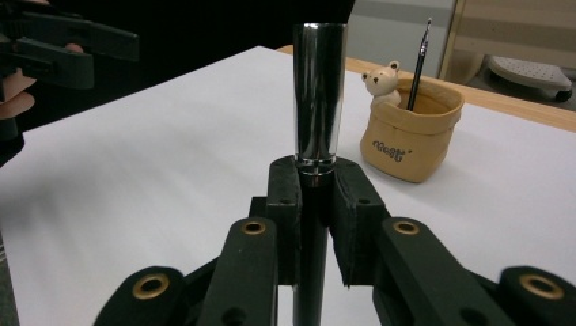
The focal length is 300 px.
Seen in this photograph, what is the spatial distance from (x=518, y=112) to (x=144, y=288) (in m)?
0.501

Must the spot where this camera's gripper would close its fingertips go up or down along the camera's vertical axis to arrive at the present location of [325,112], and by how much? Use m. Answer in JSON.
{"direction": "up", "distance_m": 0.019}

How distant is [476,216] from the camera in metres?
0.251

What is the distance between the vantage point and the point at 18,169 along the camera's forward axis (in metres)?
0.360

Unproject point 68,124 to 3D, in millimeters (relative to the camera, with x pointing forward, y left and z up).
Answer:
(443, 330, 58)

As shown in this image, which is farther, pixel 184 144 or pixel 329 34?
pixel 184 144

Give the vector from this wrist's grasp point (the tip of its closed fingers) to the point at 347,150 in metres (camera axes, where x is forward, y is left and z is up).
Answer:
(0.226, -0.060, 0.021)

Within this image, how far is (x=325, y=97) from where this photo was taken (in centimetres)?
6.9

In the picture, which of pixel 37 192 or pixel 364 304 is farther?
pixel 37 192

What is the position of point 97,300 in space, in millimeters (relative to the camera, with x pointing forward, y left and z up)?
(220, 142, -104)

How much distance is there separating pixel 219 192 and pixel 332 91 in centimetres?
24.9

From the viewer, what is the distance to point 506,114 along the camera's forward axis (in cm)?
36.4

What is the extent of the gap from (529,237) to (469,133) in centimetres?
14.7

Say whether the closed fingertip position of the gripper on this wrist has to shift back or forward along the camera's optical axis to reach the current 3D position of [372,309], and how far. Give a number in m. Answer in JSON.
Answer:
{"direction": "forward", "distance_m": 0.087}

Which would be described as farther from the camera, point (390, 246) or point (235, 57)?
point (235, 57)

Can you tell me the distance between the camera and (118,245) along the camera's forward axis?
0.847 ft

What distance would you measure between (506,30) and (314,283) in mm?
1506

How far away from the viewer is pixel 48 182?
0.335 m

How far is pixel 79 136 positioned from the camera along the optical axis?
0.411 m

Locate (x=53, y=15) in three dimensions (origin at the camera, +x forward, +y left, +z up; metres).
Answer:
(0.245, 0.195, 0.123)

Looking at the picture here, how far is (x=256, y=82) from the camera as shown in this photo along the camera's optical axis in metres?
0.507

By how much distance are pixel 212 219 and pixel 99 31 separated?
0.193 metres

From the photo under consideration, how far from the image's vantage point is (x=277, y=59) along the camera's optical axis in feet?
1.918

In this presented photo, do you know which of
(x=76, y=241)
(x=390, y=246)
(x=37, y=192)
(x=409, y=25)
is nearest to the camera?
(x=390, y=246)

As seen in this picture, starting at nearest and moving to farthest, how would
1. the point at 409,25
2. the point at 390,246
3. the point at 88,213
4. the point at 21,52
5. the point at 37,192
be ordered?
the point at 390,246 < the point at 21,52 < the point at 88,213 < the point at 37,192 < the point at 409,25

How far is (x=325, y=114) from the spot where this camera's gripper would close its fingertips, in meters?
0.045

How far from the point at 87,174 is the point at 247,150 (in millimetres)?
188
